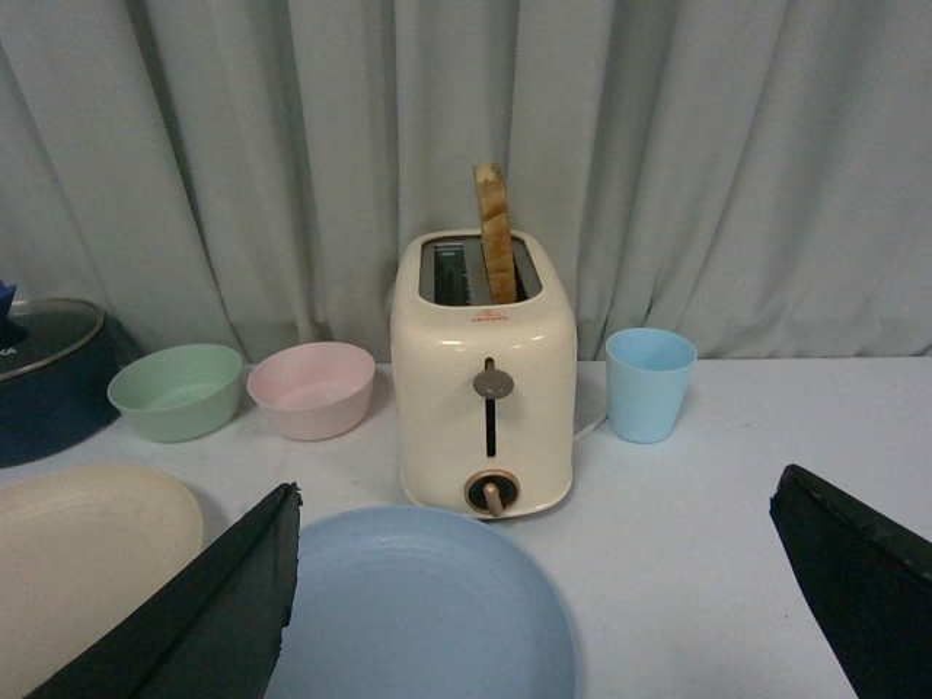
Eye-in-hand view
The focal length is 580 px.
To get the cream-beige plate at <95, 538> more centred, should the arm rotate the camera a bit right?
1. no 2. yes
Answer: 1.
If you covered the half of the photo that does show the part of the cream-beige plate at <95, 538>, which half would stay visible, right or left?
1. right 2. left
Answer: 1.
